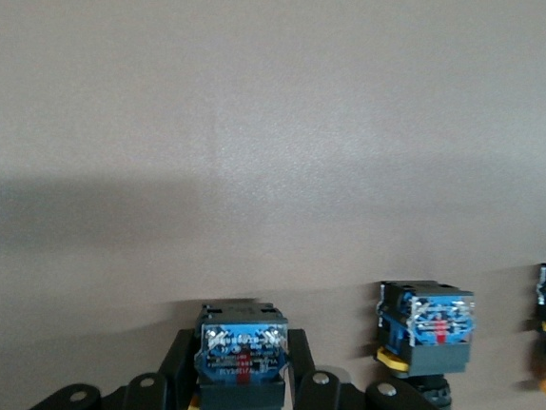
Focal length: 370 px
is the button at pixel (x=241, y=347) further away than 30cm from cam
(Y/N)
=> N
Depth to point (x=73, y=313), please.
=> 15.6cm
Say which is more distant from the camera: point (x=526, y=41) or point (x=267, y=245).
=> Point (x=526, y=41)
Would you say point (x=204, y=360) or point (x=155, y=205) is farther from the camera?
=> Point (x=155, y=205)
